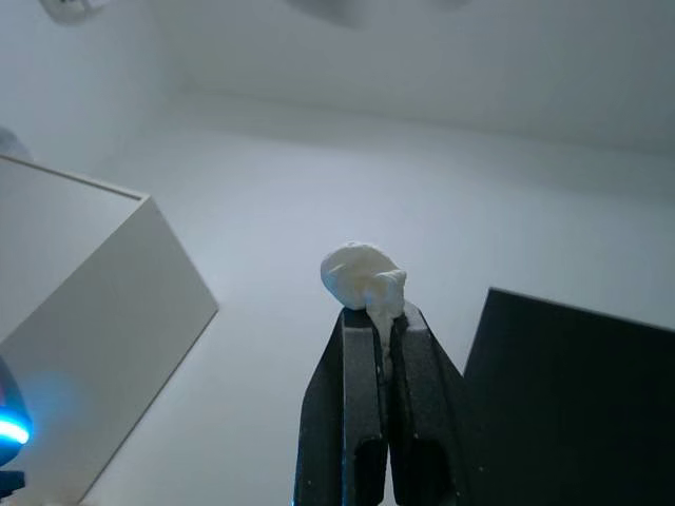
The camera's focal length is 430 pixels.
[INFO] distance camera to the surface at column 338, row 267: 10.6 centimeters
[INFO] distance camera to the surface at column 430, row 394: 7.0 centimeters
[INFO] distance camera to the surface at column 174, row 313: 85.1 centimeters
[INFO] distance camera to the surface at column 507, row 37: 91.9 centimeters
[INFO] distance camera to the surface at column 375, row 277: 9.2 centimeters
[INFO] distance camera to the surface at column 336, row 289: 10.6 centimeters
